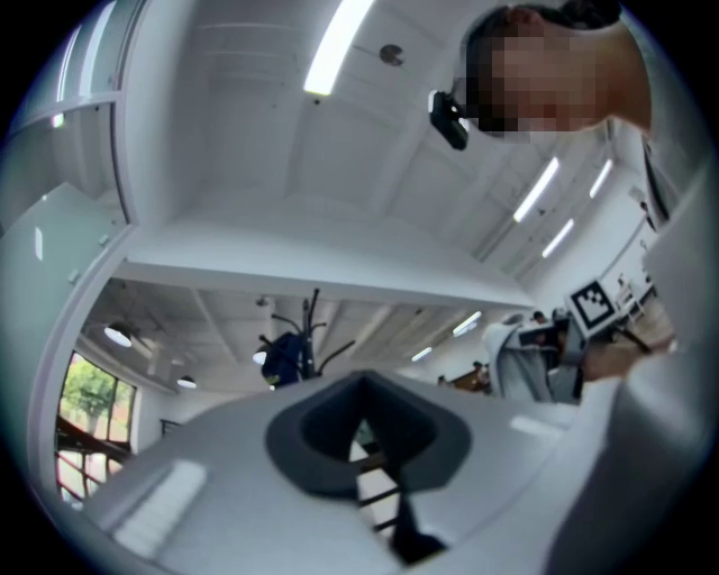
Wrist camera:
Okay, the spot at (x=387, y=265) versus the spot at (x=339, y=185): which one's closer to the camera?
the spot at (x=387, y=265)
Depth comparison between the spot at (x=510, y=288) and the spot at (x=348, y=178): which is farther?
the spot at (x=510, y=288)
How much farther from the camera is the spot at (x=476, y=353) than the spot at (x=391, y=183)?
2.55m
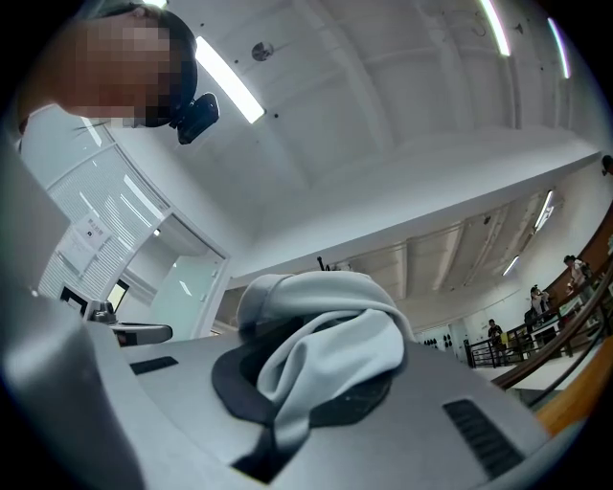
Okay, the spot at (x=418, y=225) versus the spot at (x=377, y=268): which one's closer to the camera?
the spot at (x=418, y=225)
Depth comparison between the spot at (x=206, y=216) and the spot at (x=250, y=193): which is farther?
the spot at (x=250, y=193)
